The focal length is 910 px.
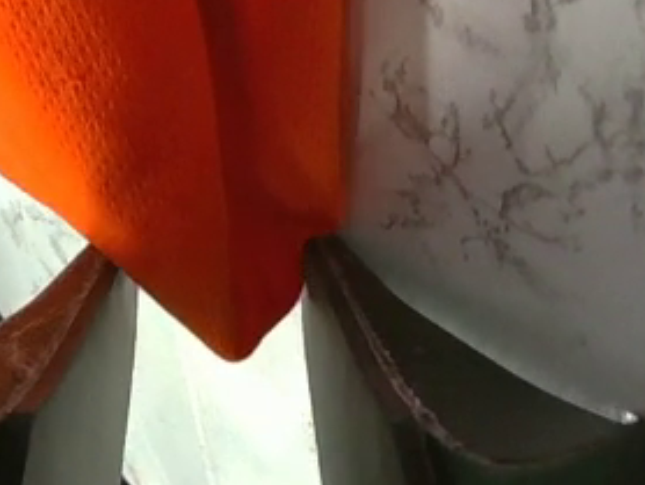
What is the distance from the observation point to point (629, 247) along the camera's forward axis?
0.325ft

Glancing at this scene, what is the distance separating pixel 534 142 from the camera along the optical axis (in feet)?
0.332

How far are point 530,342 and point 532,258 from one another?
1.5cm

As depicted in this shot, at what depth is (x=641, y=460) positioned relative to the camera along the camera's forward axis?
0.038 metres

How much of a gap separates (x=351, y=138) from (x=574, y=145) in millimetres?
40

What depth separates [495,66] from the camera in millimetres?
99

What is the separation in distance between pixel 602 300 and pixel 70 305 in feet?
0.200

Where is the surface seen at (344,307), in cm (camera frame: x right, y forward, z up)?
(0.2, 11.0, -0.7)

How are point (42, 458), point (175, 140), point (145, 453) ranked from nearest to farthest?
point (42, 458)
point (175, 140)
point (145, 453)

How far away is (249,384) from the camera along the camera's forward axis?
22.1 centimetres

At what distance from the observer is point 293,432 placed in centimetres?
21.5

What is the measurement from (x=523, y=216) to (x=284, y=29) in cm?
3.6

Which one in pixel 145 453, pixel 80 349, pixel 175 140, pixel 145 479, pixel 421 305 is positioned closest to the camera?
pixel 80 349

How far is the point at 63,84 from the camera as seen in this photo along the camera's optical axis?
110 mm

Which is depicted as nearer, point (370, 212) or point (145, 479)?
point (370, 212)

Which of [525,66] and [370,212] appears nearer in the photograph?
[525,66]

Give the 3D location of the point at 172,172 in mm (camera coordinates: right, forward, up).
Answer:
(-20, 121, 9)

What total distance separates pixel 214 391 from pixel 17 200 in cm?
12.3

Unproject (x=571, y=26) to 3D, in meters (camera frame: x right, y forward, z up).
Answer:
(0.024, 0.088, 0.021)

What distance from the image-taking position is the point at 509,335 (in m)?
0.126

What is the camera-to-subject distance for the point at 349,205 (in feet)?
0.458

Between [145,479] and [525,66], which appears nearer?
[525,66]
